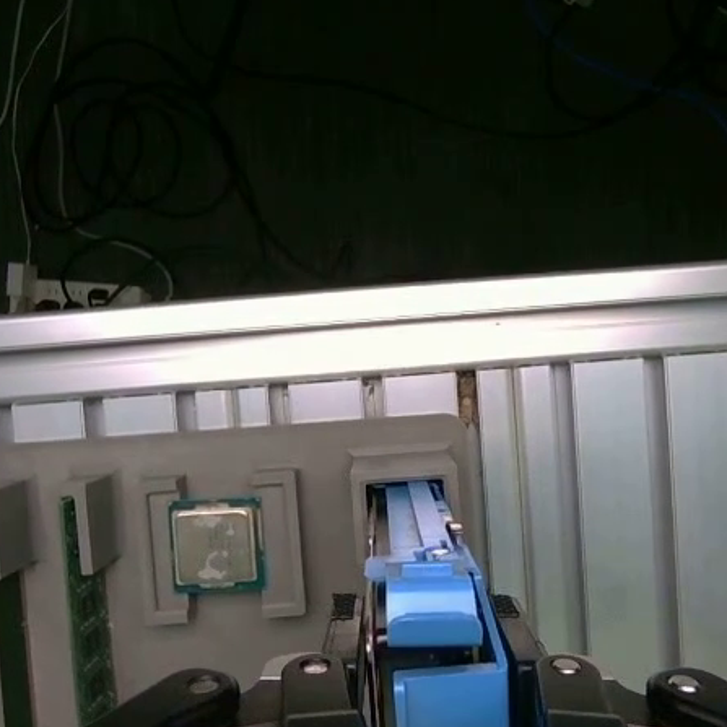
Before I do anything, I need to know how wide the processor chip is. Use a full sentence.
The estimated width of the processor chip is 3.4 cm.

